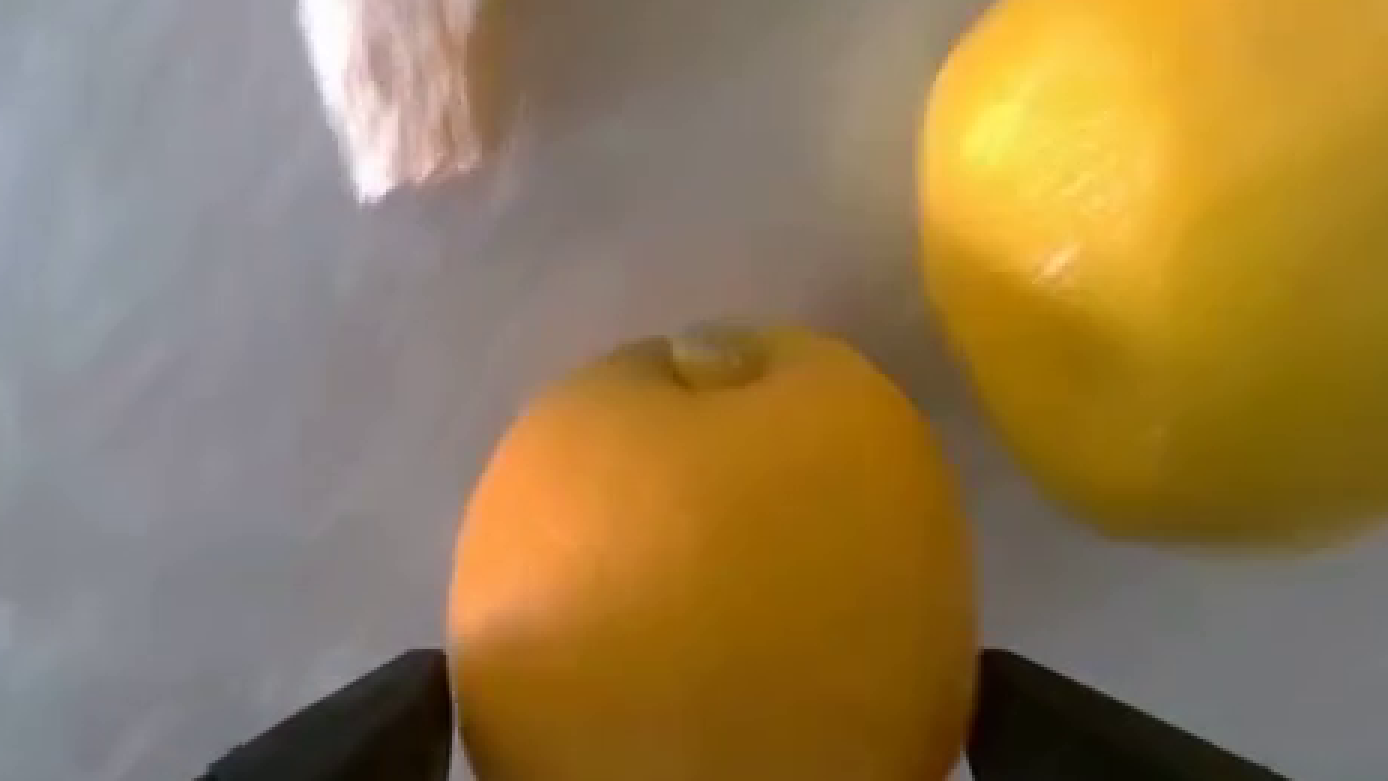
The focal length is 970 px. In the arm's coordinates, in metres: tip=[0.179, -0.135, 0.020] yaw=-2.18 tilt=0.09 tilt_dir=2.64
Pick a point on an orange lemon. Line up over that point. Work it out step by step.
Orange lemon: at (710, 632)
Going straight down, the gripper lands at: (721, 700)
Gap right in the image ≈ -0.004 m
Gap up in the image ≈ 0.019 m
Image right, in the arm's axes = (cos(yaw), sin(yaw)) = (cos(-2.18), sin(-2.18)) = (-0.572, -0.820)
Image up, in the arm's axes = (-sin(yaw), cos(yaw)) = (0.820, -0.572)
Move = gap right × image right + gap up × image up = -0.004 × (-0.572, -0.820) + 0.019 × (0.820, -0.572) = (0.018, -0.008) m
New position = tip + move = (0.179, -0.135) + (0.018, -0.008) = (0.197, -0.143) m
Distance to move = √(0.018² + (-0.008)²) = 0.01970 m
Lined up before the move (within 0.02 m)? 0.01970 < 0.02, so yes
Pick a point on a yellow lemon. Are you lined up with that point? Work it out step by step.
Yellow lemon: at (1224, 255)
Going straight down, the gripper lands at: (721, 700)
Gap right in the image ≈ 0.035 m
Gap up in the image ≈ 0.051 m
Image right, in the arm's axes = (cos(yaw), sin(yaw)) = (cos(-2.18), sin(-2.18)) = (-0.572, -0.820)
Image up, in the arm's axes = (-sin(yaw), cos(yaw)) = (0.820, -0.572)
Move = gap right × image right + gap up × image up = 0.035 × (-0.572, -0.820) + 0.051 × (0.820, -0.572) = (0.022, -0.058) m
New position = tip + move = (0.179, -0.135) + (0.022, -0.058) = (0.201, -0.193) m
Distance to move = √(0.022² + (-0.058)²) = 0.062 m
Lined up (within 0.02 m)? 0.062 ≥ 0.02, so no
